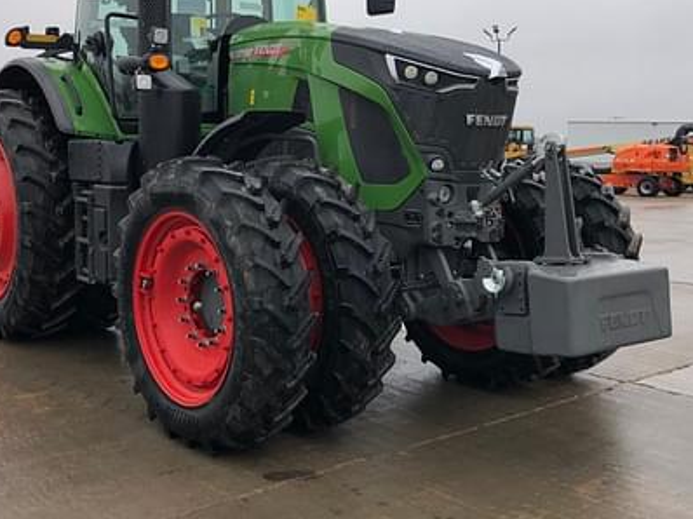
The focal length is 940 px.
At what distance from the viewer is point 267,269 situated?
3.61m

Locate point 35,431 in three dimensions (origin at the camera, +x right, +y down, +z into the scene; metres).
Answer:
(-1.39, 0.77, 4.20)

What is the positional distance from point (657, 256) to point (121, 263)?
28.4ft

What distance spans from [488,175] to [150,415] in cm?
190

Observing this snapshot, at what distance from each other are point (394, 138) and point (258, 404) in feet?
4.42

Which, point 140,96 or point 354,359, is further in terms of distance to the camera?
point 140,96

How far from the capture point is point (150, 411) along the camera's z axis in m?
4.19

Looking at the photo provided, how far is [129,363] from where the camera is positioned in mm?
4318

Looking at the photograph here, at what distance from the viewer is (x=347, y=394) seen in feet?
12.9

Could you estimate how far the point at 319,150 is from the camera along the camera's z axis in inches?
172

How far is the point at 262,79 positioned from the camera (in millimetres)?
4616

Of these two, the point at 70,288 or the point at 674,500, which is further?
the point at 70,288

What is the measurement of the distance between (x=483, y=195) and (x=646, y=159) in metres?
23.9

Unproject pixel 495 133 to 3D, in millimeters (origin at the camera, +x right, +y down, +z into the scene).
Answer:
(695, -591, 4438)

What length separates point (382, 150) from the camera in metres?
4.24

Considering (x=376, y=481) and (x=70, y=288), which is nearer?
(x=376, y=481)

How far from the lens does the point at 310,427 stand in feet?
13.7

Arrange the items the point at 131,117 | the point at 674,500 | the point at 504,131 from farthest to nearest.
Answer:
the point at 131,117, the point at 504,131, the point at 674,500

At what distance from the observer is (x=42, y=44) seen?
5997mm

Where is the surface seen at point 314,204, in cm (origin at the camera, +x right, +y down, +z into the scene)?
(-13, -22, 383)

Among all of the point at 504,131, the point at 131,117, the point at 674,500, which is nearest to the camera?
the point at 674,500

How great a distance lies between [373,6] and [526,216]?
1.61 metres

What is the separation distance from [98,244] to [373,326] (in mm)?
2029
